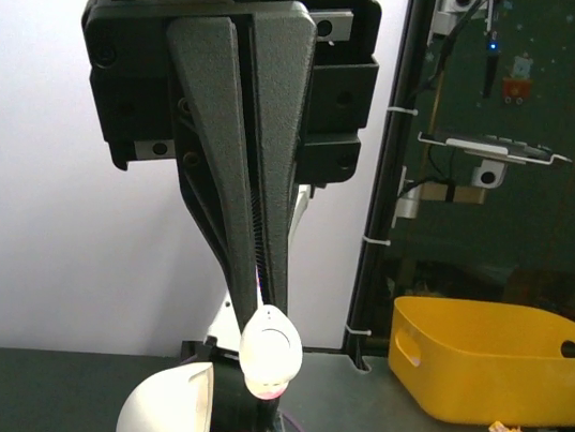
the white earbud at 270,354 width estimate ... 1.5 centimetres
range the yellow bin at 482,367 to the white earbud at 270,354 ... 58.6 centimetres
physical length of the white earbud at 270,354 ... 2.4 centimetres
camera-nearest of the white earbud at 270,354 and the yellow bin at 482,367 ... The white earbud
